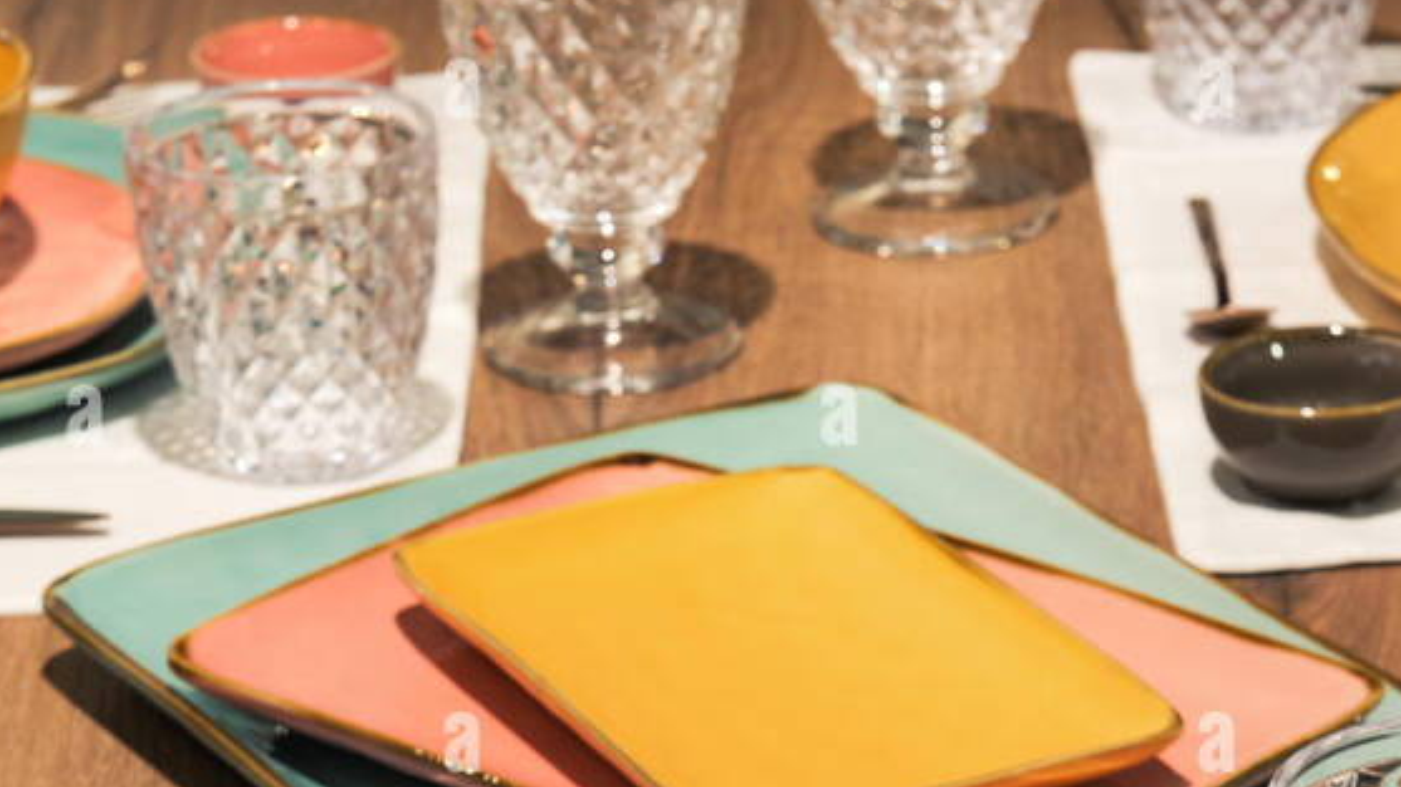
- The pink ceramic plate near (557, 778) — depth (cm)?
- Approximately 135 cm.
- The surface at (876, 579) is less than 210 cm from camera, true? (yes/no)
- yes
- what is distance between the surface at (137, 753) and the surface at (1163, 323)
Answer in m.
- They're about 0.38 m apart.
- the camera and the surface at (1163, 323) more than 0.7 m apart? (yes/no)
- yes
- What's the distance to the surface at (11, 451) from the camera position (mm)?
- The camera is 1604 mm from the surface at (11, 451).
